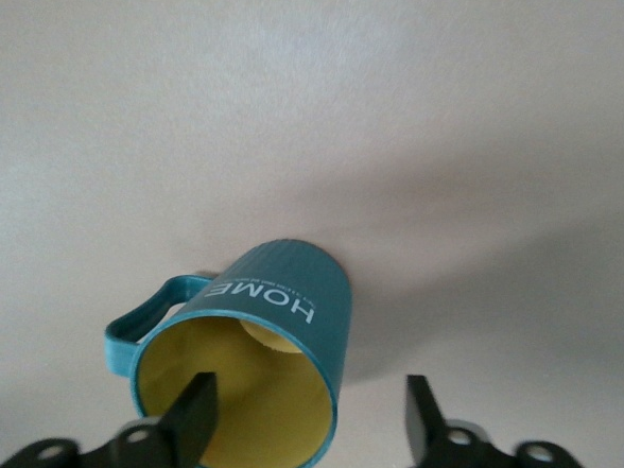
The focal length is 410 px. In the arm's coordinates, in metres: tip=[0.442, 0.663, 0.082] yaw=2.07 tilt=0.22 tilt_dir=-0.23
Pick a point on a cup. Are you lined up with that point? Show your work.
Cup: at (265, 325)
Spot straight below the gripper: (342, 303)
Error right in the picture ≈ -0.016 m
Error up in the picture ≈ 0.034 m (measured in the arm's xy plane; from this camera angle, the point appears below the landing spot)
Picture right, in the arm's axes = (cos(yaw), sin(yaw)) = (cos(2.07), sin(2.07)) = (-0.479, 0.878)
Picture up, in the arm's axes = (-sin(yaw), cos(yaw)) = (-0.878, -0.479)
Move = error right × picture right + error up × picture up = -0.016 × (-0.479, 0.878) + 0.034 × (-0.878, -0.479) = (-0.022, -0.030) m
Goal = tip + move = (0.442, 0.663) + (-0.022, -0.030) = (0.420, 0.633) m
Length of the move = √((-0.022)² + (-0.030)²) = 0.037 m
Lined up (within 0.02 m)? 0.037 ≥ 0.02, so no
